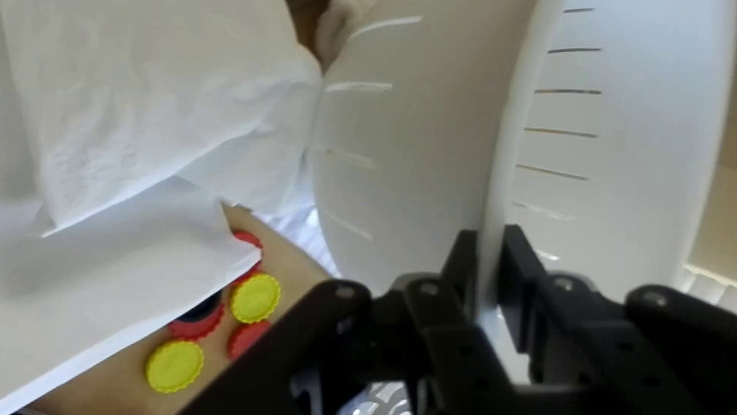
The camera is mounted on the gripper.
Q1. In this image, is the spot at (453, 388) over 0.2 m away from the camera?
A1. no

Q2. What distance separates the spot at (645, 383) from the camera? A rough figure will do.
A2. about 9 cm

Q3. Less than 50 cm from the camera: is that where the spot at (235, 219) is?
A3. yes

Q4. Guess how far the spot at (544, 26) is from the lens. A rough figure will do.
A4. about 14 cm

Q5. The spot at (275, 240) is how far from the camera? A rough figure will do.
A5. about 34 cm

